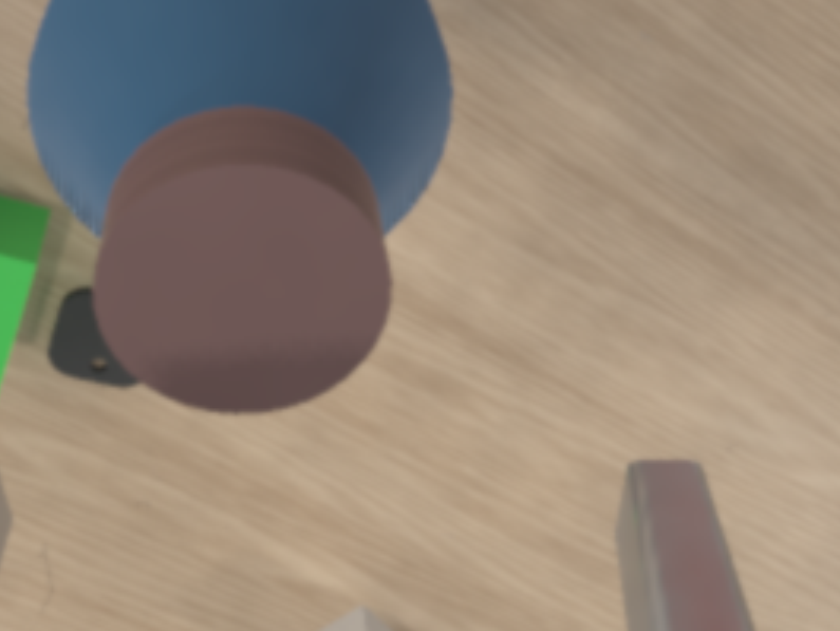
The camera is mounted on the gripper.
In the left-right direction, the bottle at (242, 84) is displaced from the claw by 0.9 cm to the left.
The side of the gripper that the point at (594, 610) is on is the right.
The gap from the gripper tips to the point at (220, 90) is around 4.4 cm.
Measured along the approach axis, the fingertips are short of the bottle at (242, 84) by 3.7 cm.
